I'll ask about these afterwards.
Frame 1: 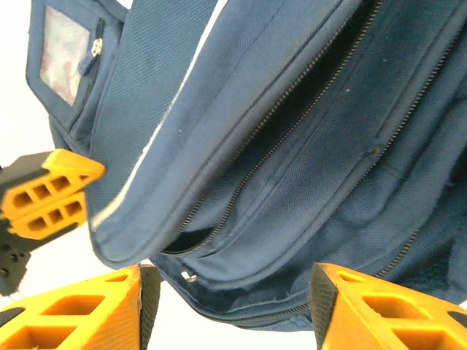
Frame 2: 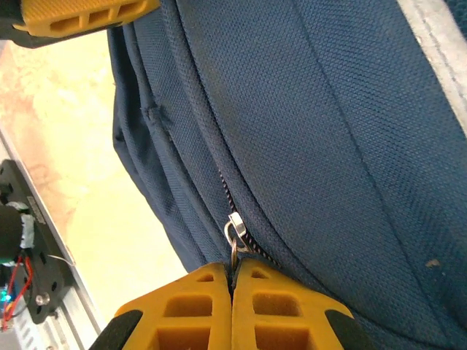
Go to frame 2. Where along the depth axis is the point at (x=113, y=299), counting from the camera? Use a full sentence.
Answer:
The image puts the point at (x=113, y=299) at a depth of 25.2 cm.
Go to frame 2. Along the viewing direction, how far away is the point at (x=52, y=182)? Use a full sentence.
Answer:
The range from the camera to the point at (x=52, y=182) is 31.9 cm.
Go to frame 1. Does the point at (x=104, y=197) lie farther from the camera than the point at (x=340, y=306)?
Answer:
Yes.
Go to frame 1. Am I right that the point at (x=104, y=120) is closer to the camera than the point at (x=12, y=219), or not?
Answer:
No.
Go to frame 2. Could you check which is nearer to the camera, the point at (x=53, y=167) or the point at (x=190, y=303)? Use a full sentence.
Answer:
Of the point at (x=53, y=167) and the point at (x=190, y=303), the one in front from the camera's view is the point at (x=190, y=303).
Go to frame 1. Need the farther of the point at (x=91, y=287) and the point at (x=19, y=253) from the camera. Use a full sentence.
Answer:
Of the two, the point at (x=91, y=287) and the point at (x=19, y=253), the farther is the point at (x=19, y=253).
